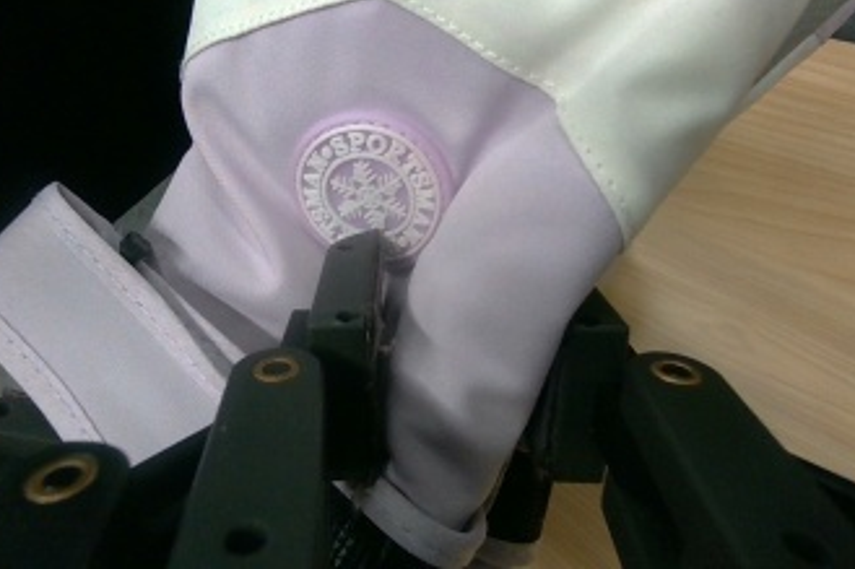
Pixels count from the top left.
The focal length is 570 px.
how wide would u say the round snowflake badge at column 365, row 175 is
Answer in metres.

0.016 metres

what length is the round snowflake badge at column 365, row 175
[1] 0.082 metres
[2] 0.013 metres
[3] 0.024 metres
[4] 0.044 metres

[3] 0.024 metres

